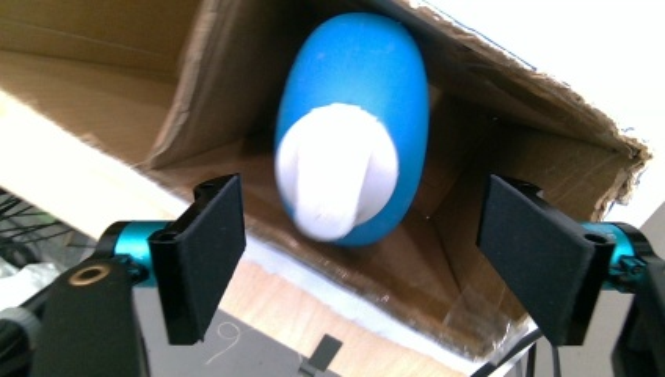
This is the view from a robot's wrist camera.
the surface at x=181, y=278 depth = 2.6 in.
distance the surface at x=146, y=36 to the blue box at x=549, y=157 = 10.3 in.
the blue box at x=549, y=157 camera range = 6.4 in.
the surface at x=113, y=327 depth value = 2.0 in.
